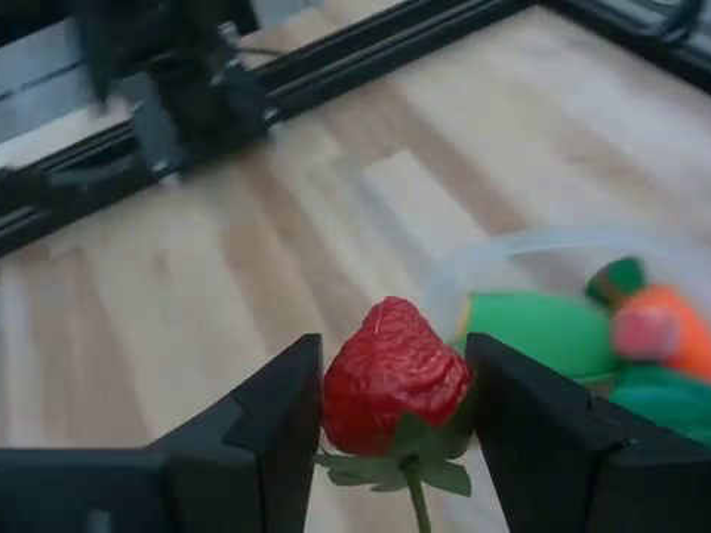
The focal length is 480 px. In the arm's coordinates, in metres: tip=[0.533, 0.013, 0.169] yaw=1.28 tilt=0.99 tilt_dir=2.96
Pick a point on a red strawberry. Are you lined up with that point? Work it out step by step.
Red strawberry: at (393, 376)
Spot straight below the gripper: (396, 351)
Offset right in the picture ≈ 0.001 m
Offset up in the picture ≈ -0.012 m
Picture right, in the arm's axes = (cos(yaw), sin(yaw)) = (cos(1.28), sin(1.28)) = (0.287, 0.958)
Picture up, in the arm's axes = (-sin(yaw), cos(yaw)) = (-0.958, 0.287)
Move = offset right × picture right + offset up × picture up = 0.001 × (0.287, 0.958) + (-0.012) × (-0.958, 0.287) = (0.012, -0.002) m
New position = tip + move = (0.533, 0.013) + (0.012, -0.002) = (0.545, 0.011) m
Distance to move = √(0.012² + (-0.002)²) = 0.012 m
Lined up (within 0.02 m)? 0.012 < 0.02, so yes
